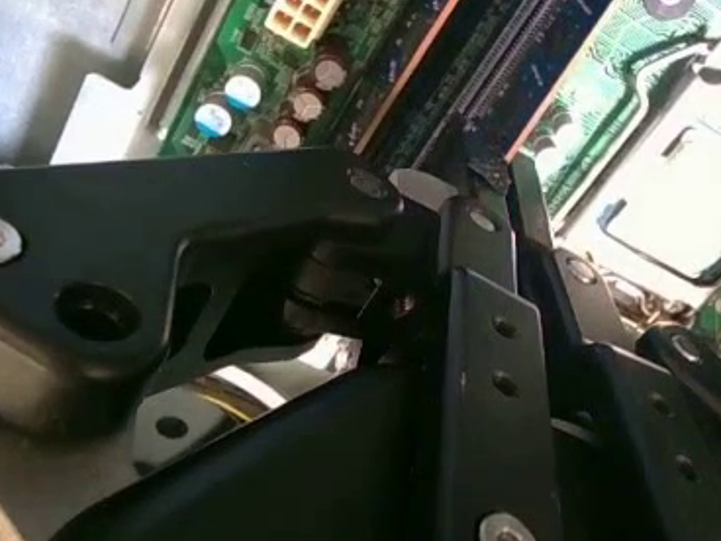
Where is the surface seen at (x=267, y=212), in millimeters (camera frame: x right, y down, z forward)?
(-11, -7, 97)

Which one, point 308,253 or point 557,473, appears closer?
point 557,473

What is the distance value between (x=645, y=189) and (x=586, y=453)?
4.42 inches

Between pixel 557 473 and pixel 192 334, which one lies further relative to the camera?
pixel 192 334

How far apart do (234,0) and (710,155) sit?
0.378 feet

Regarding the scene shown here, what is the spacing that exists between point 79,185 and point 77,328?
20mm

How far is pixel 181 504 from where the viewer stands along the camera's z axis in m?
0.065

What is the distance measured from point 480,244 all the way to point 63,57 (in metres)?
0.129

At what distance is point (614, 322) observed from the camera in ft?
0.373

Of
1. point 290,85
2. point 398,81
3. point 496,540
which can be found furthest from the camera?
point 290,85

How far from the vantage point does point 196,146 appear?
188 millimetres

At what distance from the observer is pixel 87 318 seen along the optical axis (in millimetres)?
76

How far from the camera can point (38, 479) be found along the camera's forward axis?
0.226 ft

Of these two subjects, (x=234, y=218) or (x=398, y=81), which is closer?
(x=234, y=218)

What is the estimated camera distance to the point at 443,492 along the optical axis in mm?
67

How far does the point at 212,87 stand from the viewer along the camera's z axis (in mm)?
176

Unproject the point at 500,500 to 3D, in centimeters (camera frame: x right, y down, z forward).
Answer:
(1.2, 2.0, 6.8)

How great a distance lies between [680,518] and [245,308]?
57 mm

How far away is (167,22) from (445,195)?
0.093m

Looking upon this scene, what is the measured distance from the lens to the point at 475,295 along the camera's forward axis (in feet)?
0.320

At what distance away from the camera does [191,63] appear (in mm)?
186

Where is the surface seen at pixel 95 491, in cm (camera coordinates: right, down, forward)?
(-2.2, 1.8, 6.9)

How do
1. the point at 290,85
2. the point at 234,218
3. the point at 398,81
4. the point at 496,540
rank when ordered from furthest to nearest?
the point at 290,85, the point at 398,81, the point at 234,218, the point at 496,540
